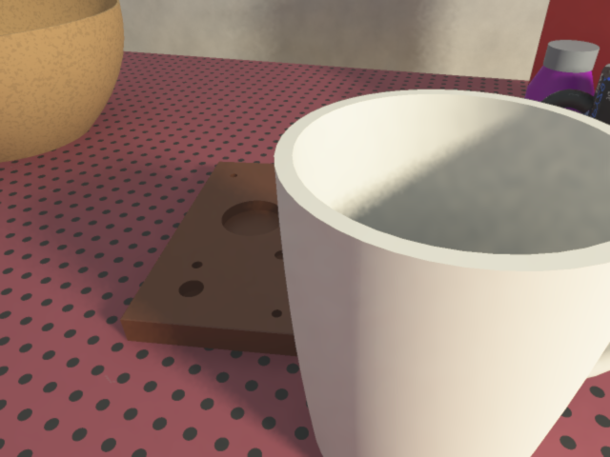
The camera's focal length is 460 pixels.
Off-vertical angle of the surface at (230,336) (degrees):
0°
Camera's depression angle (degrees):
35°
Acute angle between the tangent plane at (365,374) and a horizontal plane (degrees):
87°
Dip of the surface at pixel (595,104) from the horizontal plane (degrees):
88°
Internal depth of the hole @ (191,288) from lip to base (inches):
0.3 inches
